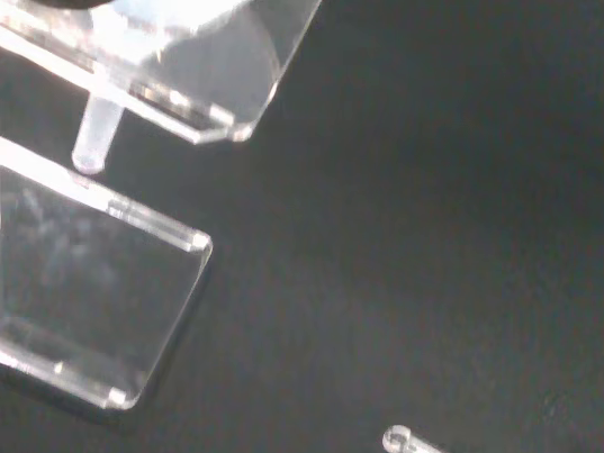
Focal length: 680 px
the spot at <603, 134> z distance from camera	53.0 cm
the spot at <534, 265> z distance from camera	43.0 cm
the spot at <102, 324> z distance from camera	31.6 cm
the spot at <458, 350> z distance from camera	37.6 cm
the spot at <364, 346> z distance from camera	35.8 cm
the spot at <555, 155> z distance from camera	49.7 cm
